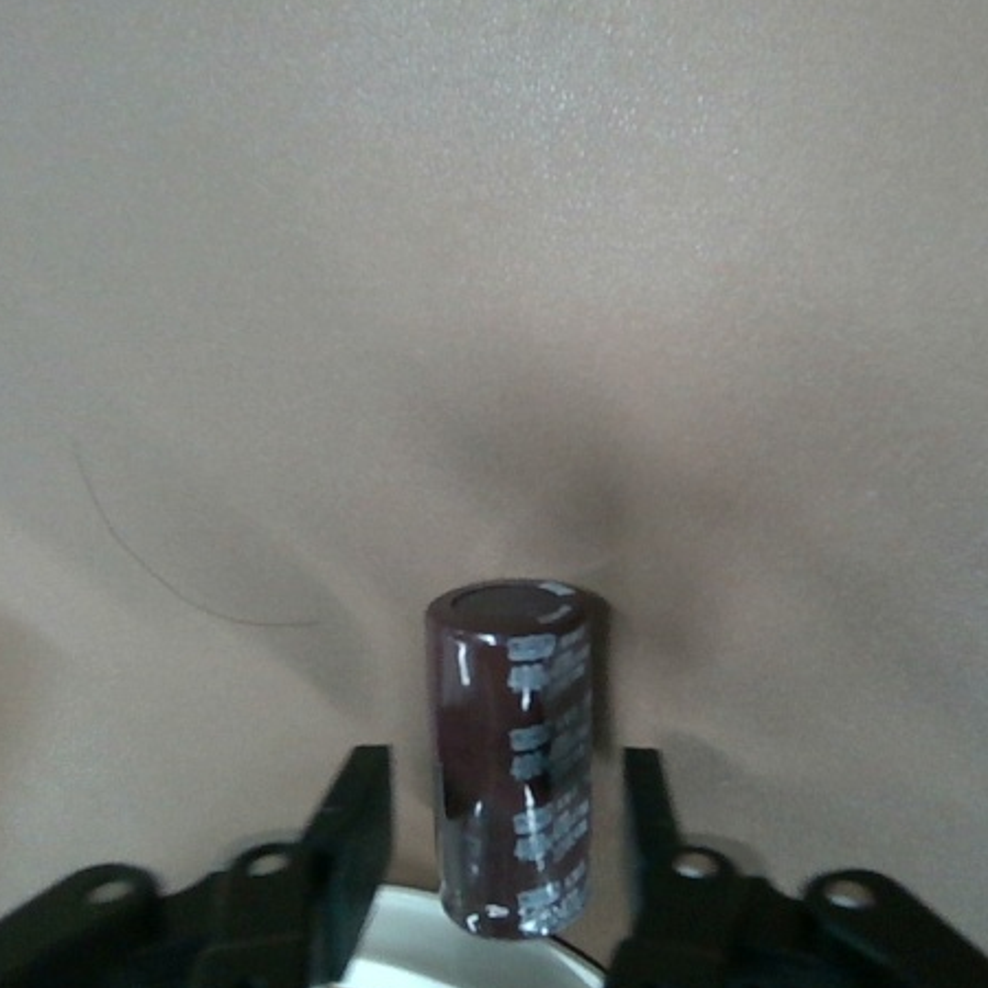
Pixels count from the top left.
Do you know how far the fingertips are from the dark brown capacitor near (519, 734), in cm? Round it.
3 centimeters.
